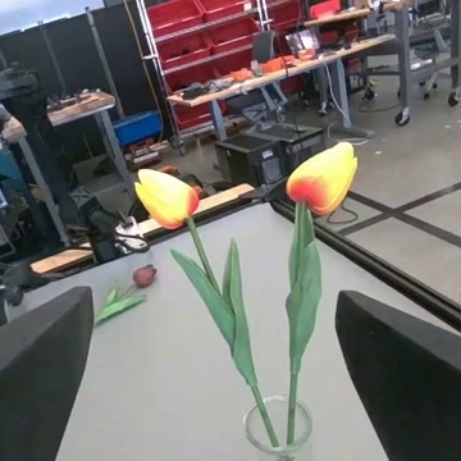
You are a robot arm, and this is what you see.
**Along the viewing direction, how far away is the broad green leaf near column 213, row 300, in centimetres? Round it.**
29 cm from the camera.

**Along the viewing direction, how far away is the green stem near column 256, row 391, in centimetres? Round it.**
30 cm from the camera.

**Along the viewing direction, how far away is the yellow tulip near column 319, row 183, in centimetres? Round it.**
23 cm from the camera.

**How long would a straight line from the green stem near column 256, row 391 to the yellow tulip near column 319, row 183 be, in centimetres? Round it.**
Close to 16 cm.

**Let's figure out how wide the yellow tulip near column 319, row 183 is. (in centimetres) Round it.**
Something like 4 cm.

